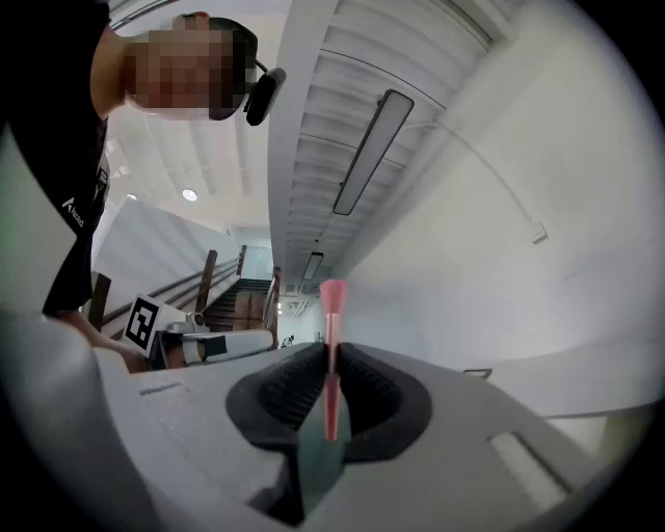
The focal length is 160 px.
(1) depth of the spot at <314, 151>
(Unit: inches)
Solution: That's 56.1 inches.
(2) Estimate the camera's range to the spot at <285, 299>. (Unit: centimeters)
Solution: Somewhere near 480.5 centimeters.
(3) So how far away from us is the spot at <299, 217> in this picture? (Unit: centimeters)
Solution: About 234.8 centimeters.
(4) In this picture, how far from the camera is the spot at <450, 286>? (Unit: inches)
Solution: That's 40.4 inches.
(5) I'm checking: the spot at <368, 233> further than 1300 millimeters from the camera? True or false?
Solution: True
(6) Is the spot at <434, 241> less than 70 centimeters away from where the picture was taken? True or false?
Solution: False
